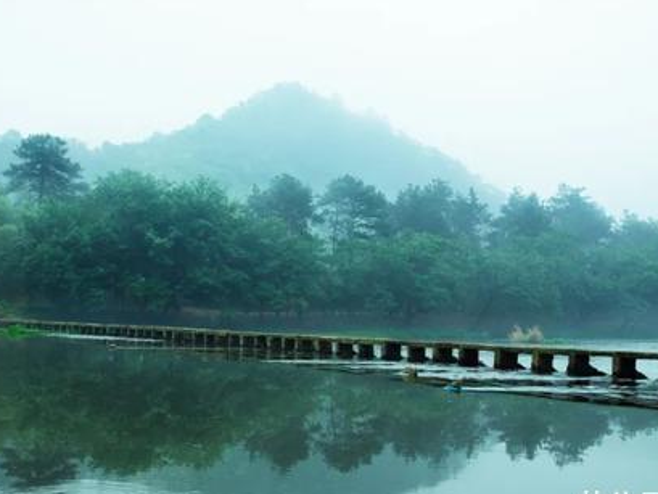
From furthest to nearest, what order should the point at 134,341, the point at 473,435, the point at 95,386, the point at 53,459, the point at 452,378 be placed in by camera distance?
the point at 134,341
the point at 452,378
the point at 95,386
the point at 473,435
the point at 53,459

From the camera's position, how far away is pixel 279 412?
18223 mm

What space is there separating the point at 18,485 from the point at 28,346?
32.1 m

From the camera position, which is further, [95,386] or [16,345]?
[16,345]

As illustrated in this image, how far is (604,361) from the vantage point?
46.3 m

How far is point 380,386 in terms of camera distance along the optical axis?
2450cm

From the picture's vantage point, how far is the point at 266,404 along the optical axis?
19.7m

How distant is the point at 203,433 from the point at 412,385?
1068 centimetres

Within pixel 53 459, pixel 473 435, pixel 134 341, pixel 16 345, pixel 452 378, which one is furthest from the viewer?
pixel 134 341

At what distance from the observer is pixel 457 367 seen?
33885 mm

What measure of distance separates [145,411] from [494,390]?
930cm

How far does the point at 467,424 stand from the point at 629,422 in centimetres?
306

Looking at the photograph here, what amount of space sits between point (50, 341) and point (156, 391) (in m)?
26.8

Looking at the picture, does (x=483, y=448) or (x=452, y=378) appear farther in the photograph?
(x=452, y=378)

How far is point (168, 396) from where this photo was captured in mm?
21229

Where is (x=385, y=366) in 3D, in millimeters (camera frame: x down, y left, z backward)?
(4379, -2074, -34388)

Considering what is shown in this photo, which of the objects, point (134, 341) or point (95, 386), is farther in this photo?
point (134, 341)

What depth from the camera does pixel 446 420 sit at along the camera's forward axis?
55.5 ft

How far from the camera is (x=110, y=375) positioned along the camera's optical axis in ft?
86.8

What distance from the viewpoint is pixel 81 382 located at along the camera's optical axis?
24.0 meters

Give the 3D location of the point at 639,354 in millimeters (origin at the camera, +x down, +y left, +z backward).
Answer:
(3193, -9193, -27415)

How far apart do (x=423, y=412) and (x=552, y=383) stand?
901 centimetres

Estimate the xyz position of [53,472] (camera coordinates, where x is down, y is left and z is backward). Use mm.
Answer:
(2751, 3356, -11572)
